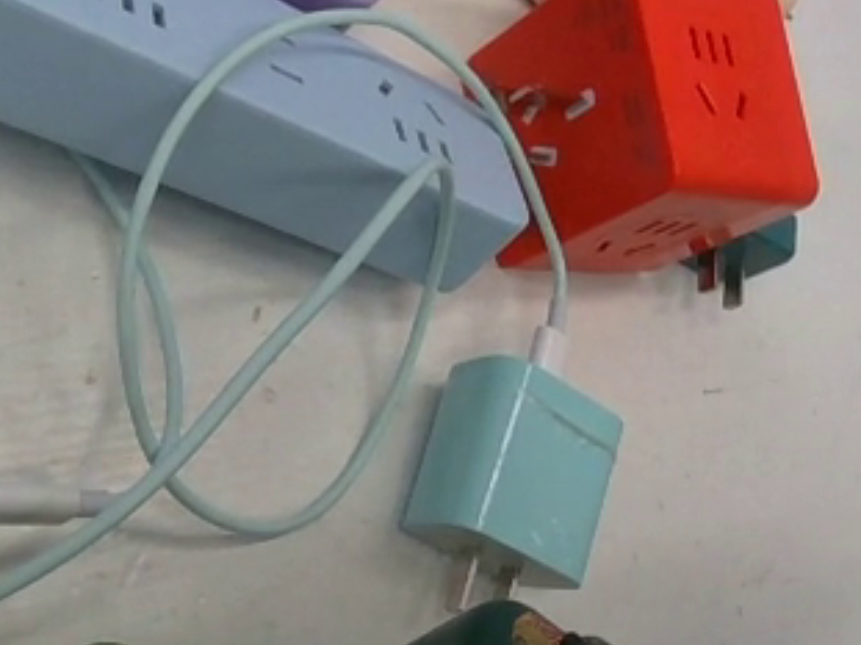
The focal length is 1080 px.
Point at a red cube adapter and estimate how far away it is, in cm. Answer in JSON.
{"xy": [651, 95], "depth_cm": 24.1}
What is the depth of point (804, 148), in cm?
26.8
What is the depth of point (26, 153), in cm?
22.0
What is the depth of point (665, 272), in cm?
32.5
